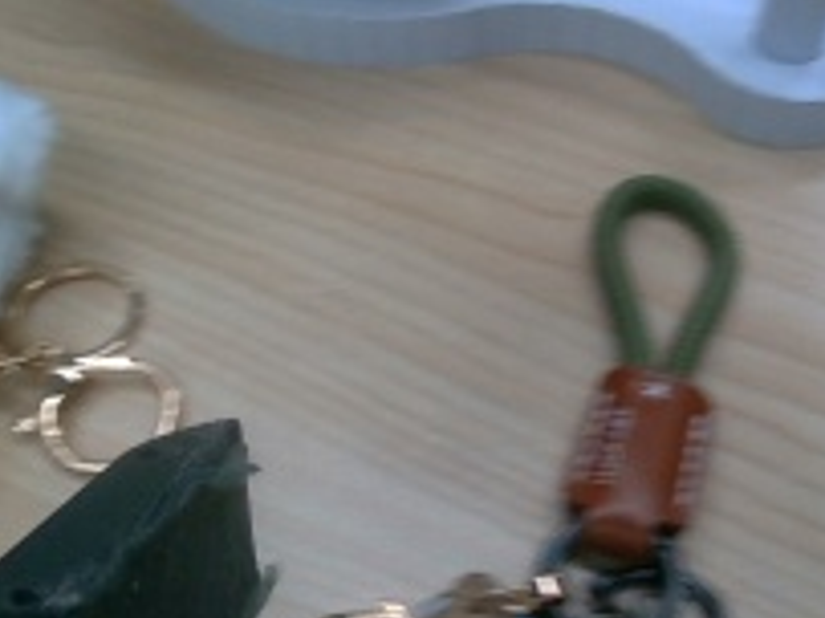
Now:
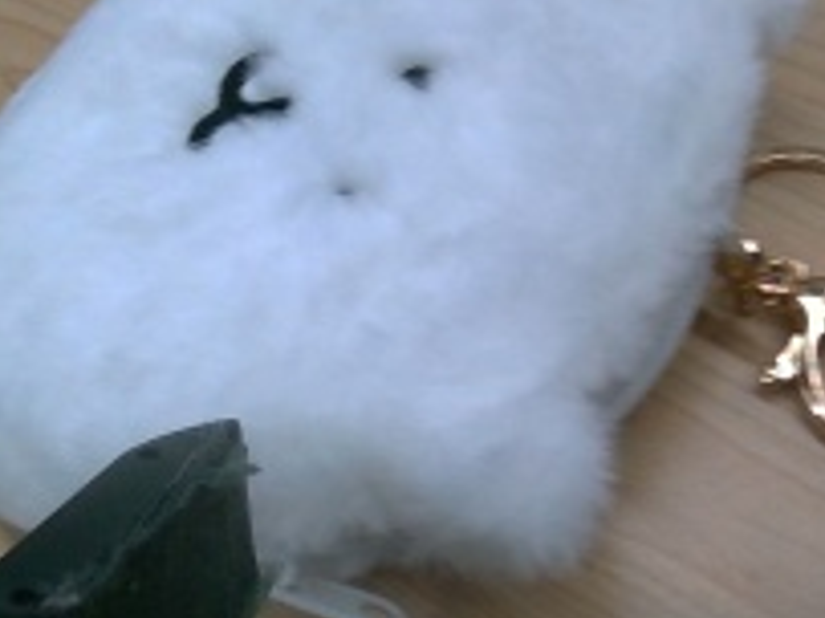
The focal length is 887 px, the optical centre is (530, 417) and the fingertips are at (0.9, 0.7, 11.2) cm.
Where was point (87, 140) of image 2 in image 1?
out of view
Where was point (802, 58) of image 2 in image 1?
[110, 200]
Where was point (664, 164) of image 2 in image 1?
out of view
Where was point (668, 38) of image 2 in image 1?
out of view
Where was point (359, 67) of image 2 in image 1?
out of view
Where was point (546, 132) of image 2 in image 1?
out of view
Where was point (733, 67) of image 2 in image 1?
out of view
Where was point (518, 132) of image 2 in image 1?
out of view
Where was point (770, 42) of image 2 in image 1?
out of view
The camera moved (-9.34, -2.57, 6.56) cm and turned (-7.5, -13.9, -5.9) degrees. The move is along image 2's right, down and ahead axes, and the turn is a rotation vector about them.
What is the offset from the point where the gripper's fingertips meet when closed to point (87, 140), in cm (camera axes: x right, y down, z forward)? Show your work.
In image 1: out of view, so can't triangulate
Depth by eye ≈ 13.4 cm
Right of the camera = (x − centre x) × depth / focal length = (87 − 530) × 13.4 / 887 = -6.7 cm
Down from the camera = (y − centre y) × depth / focal length = (140 − 417) × 13.4 / 887 = -4.2 cm
Offset = (right, down, depth) − fingertips = (-6.7, -4.2, 13.4) − (0.9, 0.7, 11.2) = (-7.6, -4.9, 2.2) cm
If I closed now, would that point be between the fingertips? no
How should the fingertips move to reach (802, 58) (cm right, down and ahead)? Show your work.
In image 1: (110, 200)
Lens distortion: small
Corrected for the turn = (110, 200) rotated by (7.5, 13.9, 5.9) degrees = (367, 64)
Disparity in x = 367 − 802 = -435 px
Pixels from centre = 367 − 530 = -163 px
Depth = (focal length × move right − pixels from centre × move ahead) / disparity = (887 × (-9.34) − (-163) × 6.56) / (-435) = (-8284.58 − (-1069.28)) / (-435) = -7215.3 / (-435) = 16.6 cm
Right of the camera = (x − centre x) × depth / focal length = (802 − 530) × 16.6 / 887 = 5.1 cm
Down from the camera = (y − centre y) × depth / focal length = (58 − 417) × 16.6 / 887 = -6.7 cm
Offset = (right, down, depth) − fingertips = (5.1, -6.7, 16.6) − (0.9, 0.7, 11.2) = (4.2, -7.4, 5.4) cm
If I closed now, would that point be between the fingertips? no
